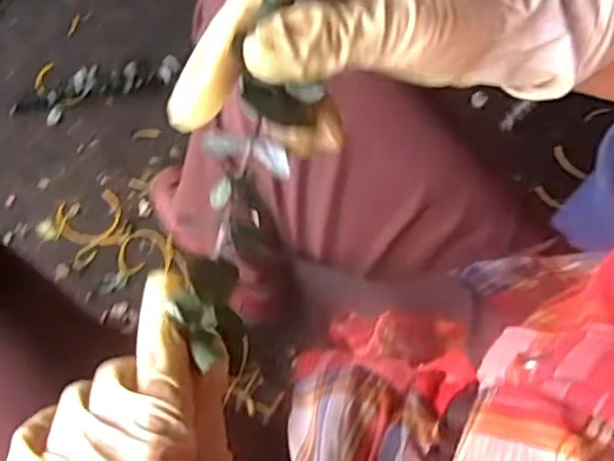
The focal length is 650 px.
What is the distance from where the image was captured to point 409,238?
1.388 ft

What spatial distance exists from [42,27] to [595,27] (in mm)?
798

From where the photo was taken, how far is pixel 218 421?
272mm

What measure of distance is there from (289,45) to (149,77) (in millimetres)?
674

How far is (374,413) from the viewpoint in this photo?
0.342m

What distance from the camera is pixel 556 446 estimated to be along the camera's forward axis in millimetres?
193

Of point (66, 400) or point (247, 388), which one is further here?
point (247, 388)

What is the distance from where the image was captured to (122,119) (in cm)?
83.4

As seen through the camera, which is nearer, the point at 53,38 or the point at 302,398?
the point at 302,398

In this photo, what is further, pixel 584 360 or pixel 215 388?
pixel 215 388

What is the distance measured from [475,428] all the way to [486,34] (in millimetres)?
137

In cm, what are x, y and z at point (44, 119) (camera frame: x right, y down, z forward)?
(-34.6, -14.6, 81.3)

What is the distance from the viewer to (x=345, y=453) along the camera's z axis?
332 millimetres

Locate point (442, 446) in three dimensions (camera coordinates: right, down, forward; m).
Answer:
(0.054, 0.089, 0.292)

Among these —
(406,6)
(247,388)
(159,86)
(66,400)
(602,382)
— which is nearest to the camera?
(602,382)

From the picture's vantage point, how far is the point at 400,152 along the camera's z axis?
429 mm

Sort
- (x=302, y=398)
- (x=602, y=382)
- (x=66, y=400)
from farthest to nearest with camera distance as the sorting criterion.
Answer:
1. (x=302, y=398)
2. (x=66, y=400)
3. (x=602, y=382)

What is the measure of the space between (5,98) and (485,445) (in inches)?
30.66

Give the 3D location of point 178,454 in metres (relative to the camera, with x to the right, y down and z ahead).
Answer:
(-0.046, 0.078, 0.229)

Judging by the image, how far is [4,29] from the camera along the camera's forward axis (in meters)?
0.845

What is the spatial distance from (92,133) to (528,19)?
0.681 m

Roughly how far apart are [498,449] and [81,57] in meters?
0.816

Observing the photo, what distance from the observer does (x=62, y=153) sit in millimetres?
811
